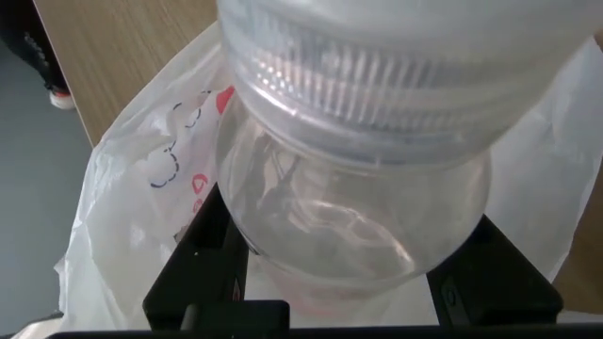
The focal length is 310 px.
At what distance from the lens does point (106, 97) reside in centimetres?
24.8

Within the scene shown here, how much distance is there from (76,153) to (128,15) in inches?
31.60

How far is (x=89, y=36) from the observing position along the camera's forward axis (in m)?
0.27

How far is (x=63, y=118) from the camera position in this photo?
93.3 centimetres

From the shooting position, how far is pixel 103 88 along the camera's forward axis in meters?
0.25

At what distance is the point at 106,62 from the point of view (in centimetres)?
26.2

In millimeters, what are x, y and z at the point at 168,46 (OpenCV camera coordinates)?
(-117, -108, 271)

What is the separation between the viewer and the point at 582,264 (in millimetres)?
217

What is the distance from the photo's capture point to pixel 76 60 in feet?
0.85

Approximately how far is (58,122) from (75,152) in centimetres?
11.6

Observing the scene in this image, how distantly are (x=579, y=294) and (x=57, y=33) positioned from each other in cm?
46.1

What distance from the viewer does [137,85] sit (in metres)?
0.26

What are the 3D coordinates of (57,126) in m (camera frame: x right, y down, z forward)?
(-0.737, -0.126, 0.921)
